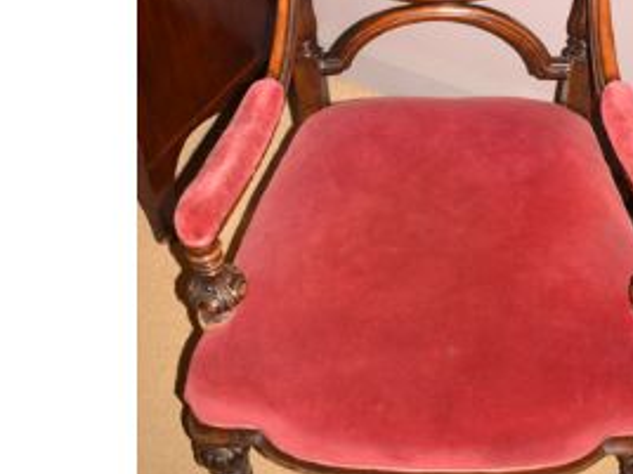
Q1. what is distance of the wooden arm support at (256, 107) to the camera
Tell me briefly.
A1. 141 cm from the camera.

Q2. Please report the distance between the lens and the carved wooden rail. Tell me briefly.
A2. Depth: 160 cm.

